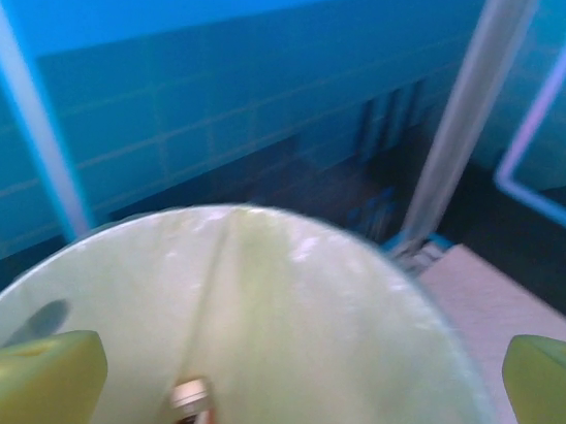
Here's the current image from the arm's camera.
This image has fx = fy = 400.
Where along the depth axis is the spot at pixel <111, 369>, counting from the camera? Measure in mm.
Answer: 308
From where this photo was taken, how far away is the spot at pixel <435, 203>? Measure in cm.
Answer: 66.3
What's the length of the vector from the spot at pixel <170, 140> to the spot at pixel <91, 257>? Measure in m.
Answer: 0.090
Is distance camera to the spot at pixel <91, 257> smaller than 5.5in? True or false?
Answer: False.
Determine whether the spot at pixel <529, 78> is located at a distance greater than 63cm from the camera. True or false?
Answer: False.
